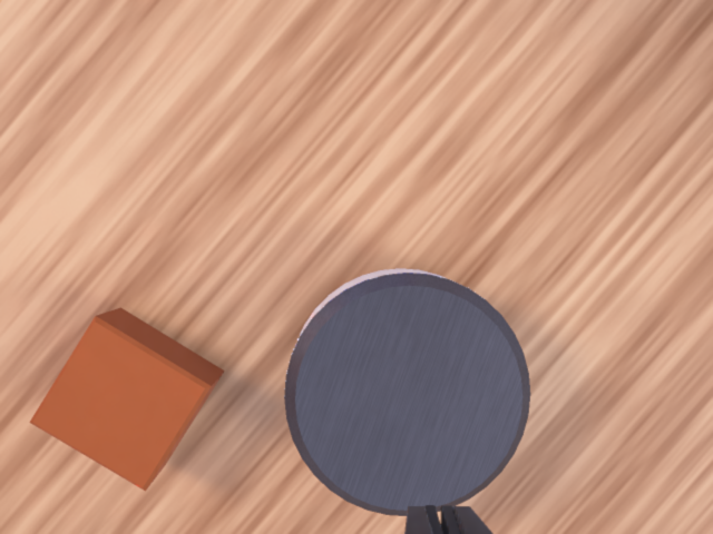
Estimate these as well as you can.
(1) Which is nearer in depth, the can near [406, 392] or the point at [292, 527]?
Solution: the can near [406, 392]
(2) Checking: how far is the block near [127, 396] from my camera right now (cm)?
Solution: 20.3 cm
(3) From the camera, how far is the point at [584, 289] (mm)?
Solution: 232 mm
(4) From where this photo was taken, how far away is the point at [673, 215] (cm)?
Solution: 23.2 cm
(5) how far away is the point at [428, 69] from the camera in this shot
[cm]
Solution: 22.6 cm
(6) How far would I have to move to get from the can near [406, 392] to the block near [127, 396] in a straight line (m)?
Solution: 0.096 m
